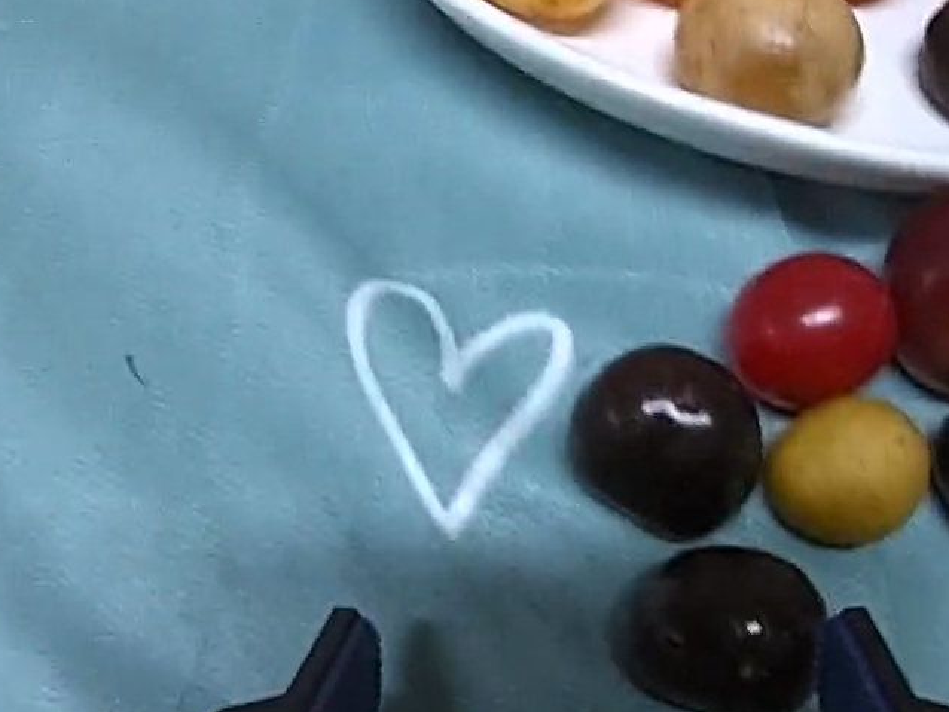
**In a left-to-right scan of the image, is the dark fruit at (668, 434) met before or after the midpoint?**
After.

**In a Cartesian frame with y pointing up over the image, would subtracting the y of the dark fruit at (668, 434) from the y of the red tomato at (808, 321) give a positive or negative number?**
Positive.

